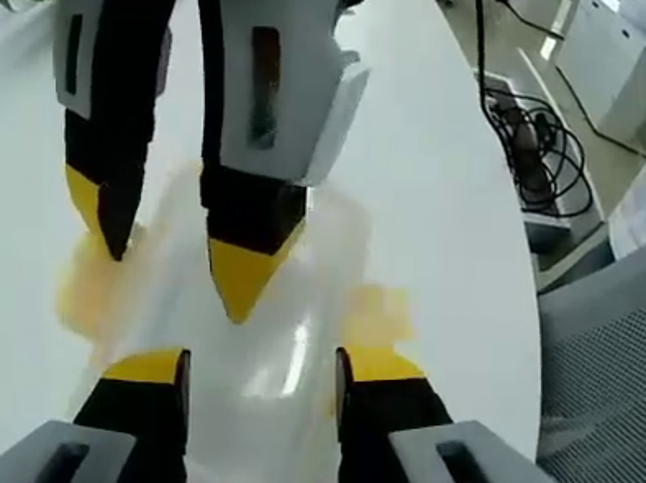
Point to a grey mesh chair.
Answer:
(633, 364)

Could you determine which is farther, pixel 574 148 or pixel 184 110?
pixel 574 148

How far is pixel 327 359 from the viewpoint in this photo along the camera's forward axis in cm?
21.2

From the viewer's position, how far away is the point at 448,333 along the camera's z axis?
229mm

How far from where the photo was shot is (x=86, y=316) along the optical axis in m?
0.196

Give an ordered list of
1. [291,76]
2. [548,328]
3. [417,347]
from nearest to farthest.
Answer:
[291,76] < [417,347] < [548,328]

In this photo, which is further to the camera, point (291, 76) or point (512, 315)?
point (512, 315)

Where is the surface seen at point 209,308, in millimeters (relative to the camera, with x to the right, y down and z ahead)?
(-73, 46, 216)

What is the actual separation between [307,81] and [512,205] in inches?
11.52

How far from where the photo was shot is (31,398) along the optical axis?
158 millimetres

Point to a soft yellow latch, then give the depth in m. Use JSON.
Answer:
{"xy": [374, 318], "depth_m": 0.229}

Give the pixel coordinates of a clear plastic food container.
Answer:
(258, 347)

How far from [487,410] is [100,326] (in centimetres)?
26.9

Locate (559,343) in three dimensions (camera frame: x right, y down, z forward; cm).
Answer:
(20.1, 9.4, 23.5)

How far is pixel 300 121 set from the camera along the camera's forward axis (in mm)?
70

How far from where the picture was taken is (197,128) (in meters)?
0.288

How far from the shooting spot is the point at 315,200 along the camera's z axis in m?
0.267

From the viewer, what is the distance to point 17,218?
0.217 meters

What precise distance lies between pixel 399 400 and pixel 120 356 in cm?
18.6

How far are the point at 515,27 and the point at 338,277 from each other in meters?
3.186
